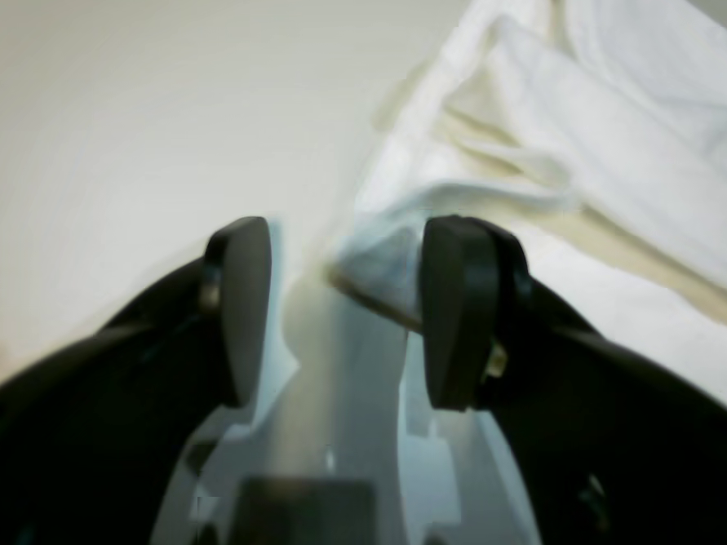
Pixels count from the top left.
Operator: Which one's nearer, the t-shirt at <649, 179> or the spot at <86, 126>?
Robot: spot at <86, 126>
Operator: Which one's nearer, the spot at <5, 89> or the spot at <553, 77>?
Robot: spot at <5, 89>
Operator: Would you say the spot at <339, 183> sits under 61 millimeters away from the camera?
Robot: No.
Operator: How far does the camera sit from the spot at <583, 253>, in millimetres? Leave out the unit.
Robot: 145
